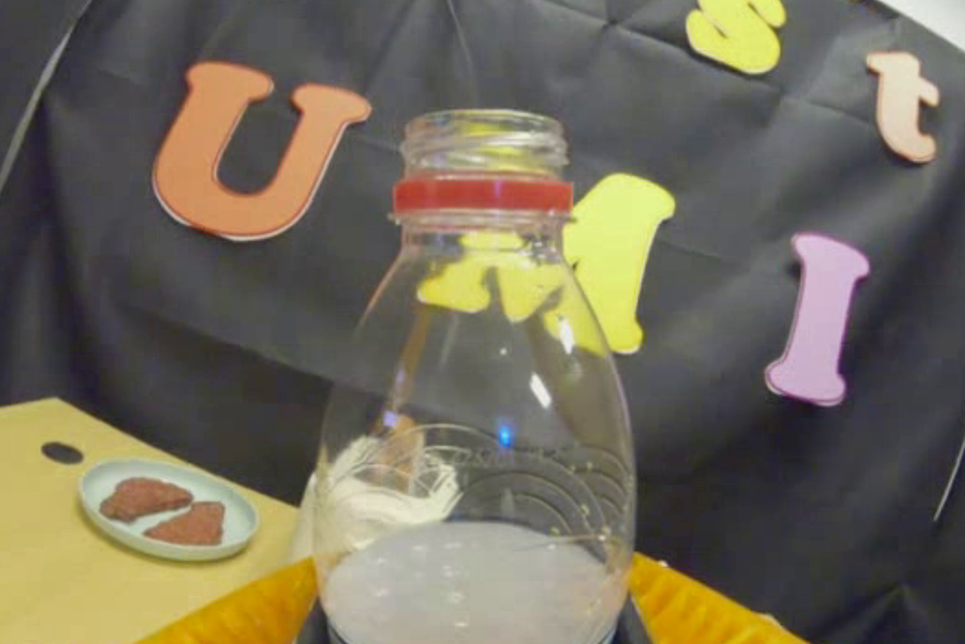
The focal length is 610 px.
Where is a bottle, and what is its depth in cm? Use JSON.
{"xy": [466, 509], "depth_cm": 9.2}
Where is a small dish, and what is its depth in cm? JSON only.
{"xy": [122, 469], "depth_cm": 59.7}
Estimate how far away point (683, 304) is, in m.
0.83
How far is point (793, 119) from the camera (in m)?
0.88
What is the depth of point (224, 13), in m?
0.86
